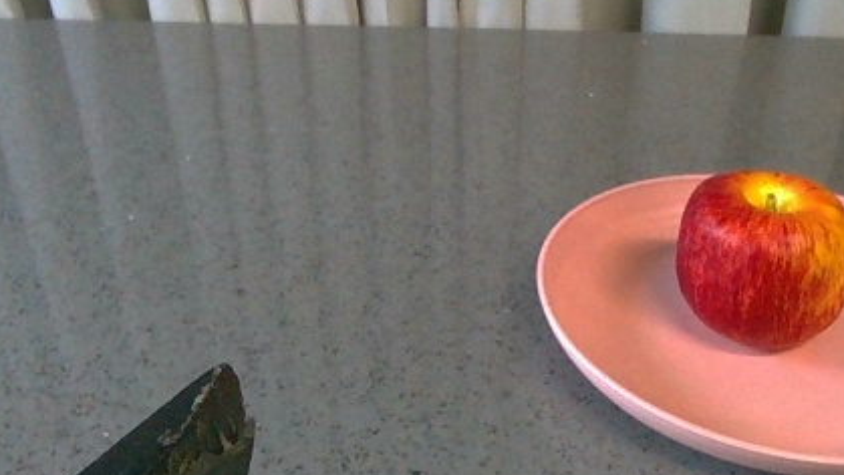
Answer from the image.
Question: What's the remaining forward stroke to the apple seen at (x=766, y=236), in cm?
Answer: 17.9

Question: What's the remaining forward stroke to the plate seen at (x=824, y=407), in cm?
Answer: 15.1

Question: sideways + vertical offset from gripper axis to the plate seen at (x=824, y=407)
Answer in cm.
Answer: right by 11.9, down by 15.2

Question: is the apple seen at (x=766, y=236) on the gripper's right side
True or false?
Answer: true

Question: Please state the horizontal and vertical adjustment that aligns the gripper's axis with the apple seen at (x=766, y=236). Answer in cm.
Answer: right by 9.4, down by 9.2

